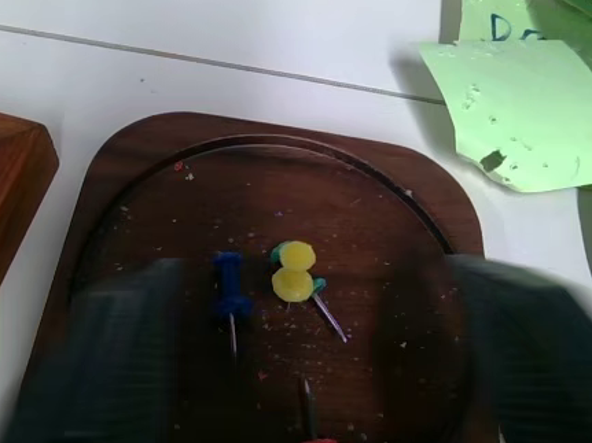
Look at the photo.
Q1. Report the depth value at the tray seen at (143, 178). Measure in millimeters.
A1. ~128 millimeters

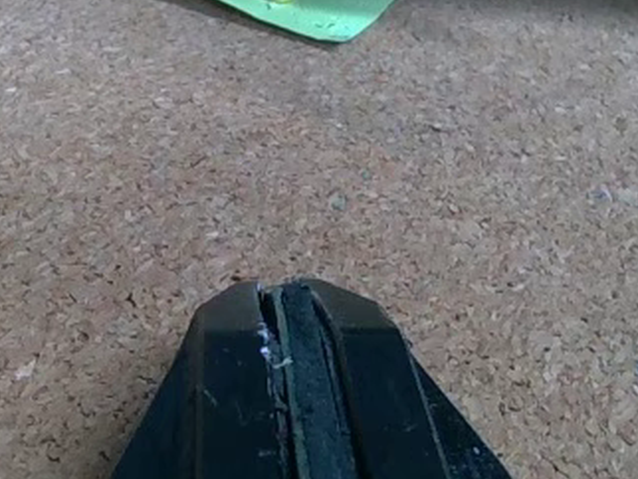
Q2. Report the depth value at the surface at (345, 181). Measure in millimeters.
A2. ~146 millimeters

